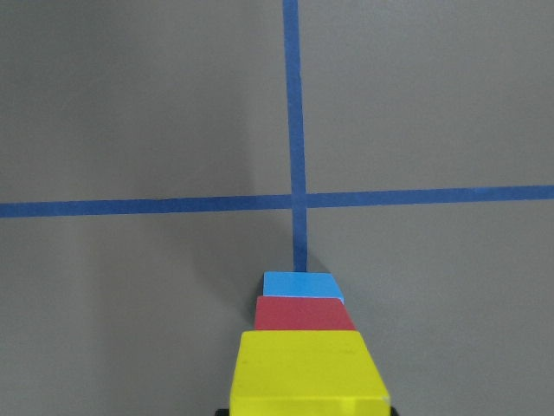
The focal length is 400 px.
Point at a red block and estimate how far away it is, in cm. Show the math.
Location: (278, 314)
Opposite edges: (256, 313), (347, 313)
Size in the image = 347 − 256 = 91 px
Real size ≈ 4.9 cm
Distance = focal length × real size ÷ size in the image = 400 × 4.9 ÷ 91 = 21.5 cm
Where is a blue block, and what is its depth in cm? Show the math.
Location: (280, 283)
Opposite edges: (264, 281), (338, 288)
Size in the image = √((338 − 264)² + (288 − 281)²) = 74 px
Real size ≈ 4.8 cm
Distance = focal length × real size ÷ size in the image = 400 × 4.8 ÷ 74 = 25.9 cm
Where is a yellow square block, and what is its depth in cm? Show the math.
Location: (291, 373)
Opposite edges: (235, 373), (377, 373)
Size in the image = 377 − 235 = 142 px
Real size ≈ 5.2 cm
Distance = focal length × real size ÷ size in the image = 400 × 5.2 ÷ 142 = 14.6 cm
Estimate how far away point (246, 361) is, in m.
0.151
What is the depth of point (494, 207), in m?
0.282
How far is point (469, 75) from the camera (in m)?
0.269
